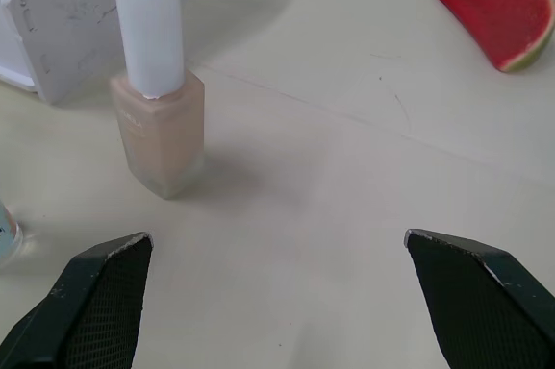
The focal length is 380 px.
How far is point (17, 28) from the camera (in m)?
0.20
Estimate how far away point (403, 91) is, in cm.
29.1
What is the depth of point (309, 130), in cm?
25.5
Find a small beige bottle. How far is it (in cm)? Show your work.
Location: (158, 97)
Edges: (111, 89), (203, 89)
Size in pixels = 203 − 111 = 92 px
True size ≈ 4.1 cm
Depth = focal length × true size / size in pixels = 380 × 4.1 / 92 = 16.9 cm
